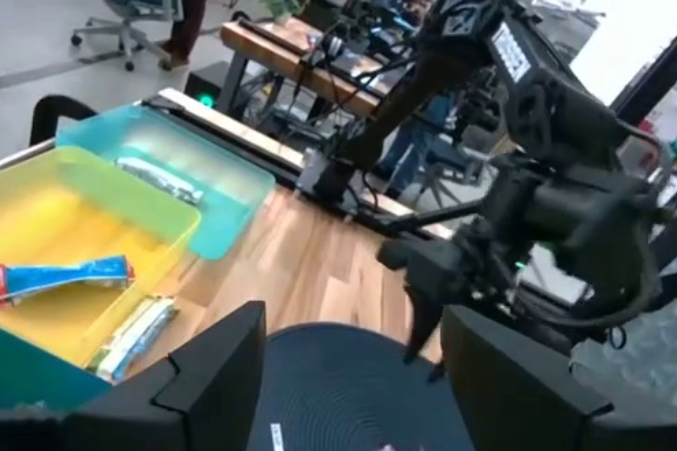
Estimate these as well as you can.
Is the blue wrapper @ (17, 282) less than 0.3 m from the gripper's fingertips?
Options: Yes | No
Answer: No
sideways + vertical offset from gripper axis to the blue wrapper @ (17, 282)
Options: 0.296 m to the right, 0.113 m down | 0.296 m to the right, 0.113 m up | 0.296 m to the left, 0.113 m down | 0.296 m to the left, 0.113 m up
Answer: 0.296 m to the left, 0.113 m down
